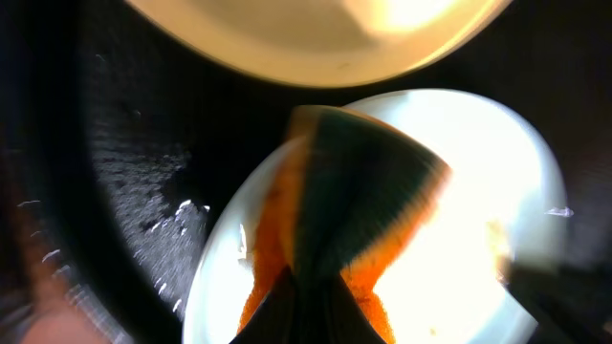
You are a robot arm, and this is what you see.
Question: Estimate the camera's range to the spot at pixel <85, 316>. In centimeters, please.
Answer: Approximately 13.4 cm.

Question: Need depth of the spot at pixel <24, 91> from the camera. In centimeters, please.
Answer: Approximately 10.7 cm.

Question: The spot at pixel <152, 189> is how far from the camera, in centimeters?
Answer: Approximately 12.6 cm.

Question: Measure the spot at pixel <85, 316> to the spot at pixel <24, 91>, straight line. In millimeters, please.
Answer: Approximately 95 mm.

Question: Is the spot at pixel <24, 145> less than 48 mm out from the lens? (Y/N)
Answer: N.

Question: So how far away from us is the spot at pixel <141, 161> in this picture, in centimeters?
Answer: Approximately 12.3 cm.

